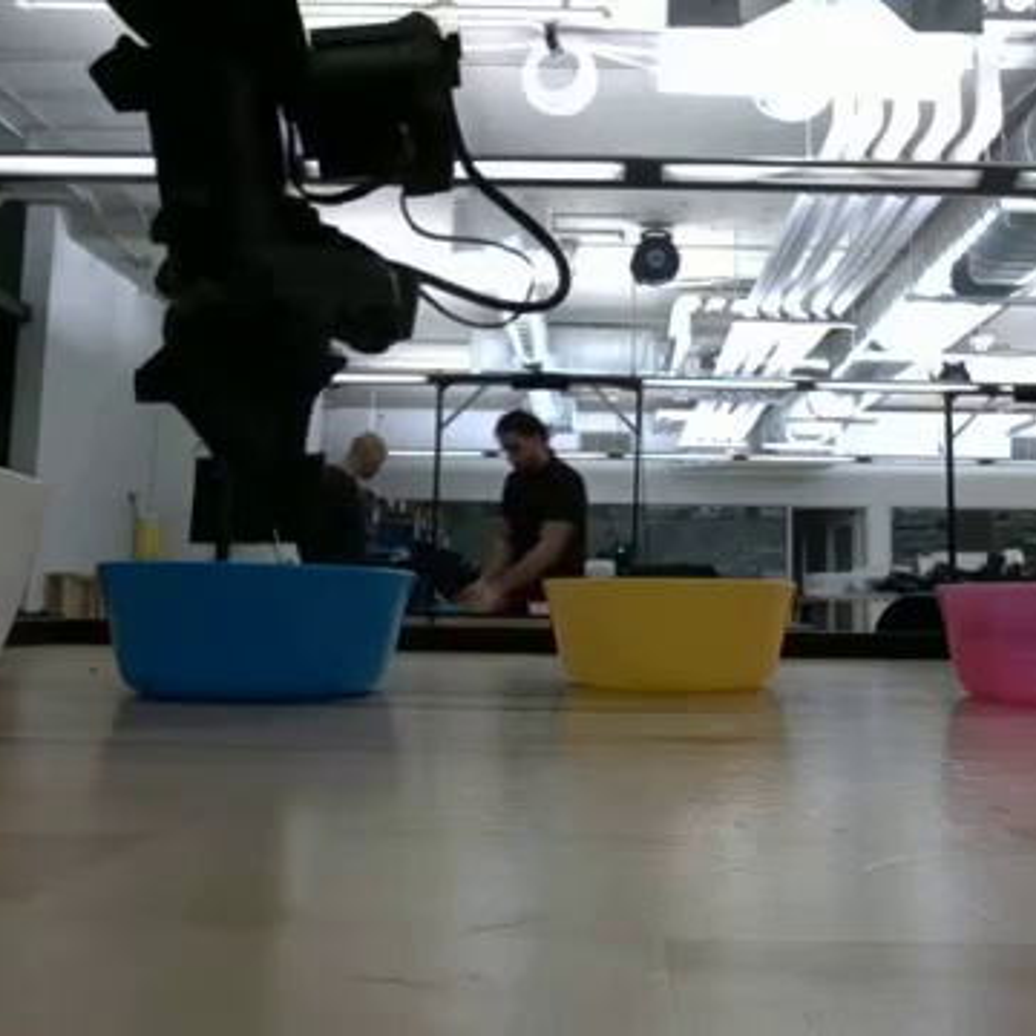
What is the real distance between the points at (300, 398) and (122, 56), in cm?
16.5
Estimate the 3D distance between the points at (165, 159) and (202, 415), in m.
0.11
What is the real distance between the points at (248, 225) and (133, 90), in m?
0.09
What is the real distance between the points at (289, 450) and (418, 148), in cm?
15.0
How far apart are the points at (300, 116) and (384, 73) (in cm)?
4.2
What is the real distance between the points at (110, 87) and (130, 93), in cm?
0.9
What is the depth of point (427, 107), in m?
0.42
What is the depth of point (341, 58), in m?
0.41
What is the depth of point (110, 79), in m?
0.41
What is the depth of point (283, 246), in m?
0.34
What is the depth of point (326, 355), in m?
0.41
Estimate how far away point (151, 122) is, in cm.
41.1
